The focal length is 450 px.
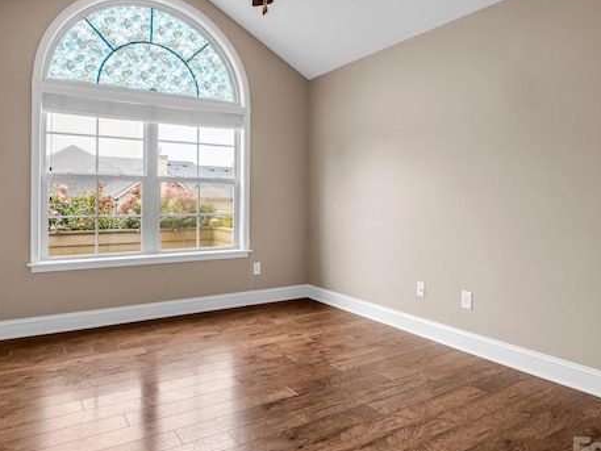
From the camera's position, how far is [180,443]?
2060 millimetres

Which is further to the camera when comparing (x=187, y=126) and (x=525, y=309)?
(x=187, y=126)

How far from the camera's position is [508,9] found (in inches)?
116

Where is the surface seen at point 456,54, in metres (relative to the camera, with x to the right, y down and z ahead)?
(1.16, -1.28, 3.31)

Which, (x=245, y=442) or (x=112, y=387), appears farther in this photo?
(x=112, y=387)

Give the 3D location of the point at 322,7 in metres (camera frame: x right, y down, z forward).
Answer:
(0.19, -1.84, 3.68)

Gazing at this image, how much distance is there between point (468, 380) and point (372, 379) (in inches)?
22.8

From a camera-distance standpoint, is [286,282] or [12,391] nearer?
[12,391]

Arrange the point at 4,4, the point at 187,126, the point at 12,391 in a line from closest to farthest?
1. the point at 12,391
2. the point at 4,4
3. the point at 187,126

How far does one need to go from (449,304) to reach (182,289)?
237 cm

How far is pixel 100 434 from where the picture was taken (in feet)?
6.99

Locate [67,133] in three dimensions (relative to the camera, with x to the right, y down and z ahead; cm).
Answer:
(-197, -78, 370)

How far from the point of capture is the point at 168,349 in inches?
130

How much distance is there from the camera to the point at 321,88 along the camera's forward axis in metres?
4.68

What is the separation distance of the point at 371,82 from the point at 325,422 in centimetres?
295

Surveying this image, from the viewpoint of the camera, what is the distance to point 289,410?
2.39 m

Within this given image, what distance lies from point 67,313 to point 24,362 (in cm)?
72

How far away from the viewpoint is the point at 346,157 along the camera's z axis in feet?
14.4

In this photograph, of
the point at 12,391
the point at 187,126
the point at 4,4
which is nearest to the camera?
the point at 12,391

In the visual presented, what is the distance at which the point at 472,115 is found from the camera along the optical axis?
3.23 metres

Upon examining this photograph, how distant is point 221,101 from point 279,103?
2.15ft

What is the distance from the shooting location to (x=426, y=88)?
3.56 m

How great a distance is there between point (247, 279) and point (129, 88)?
2.14 metres
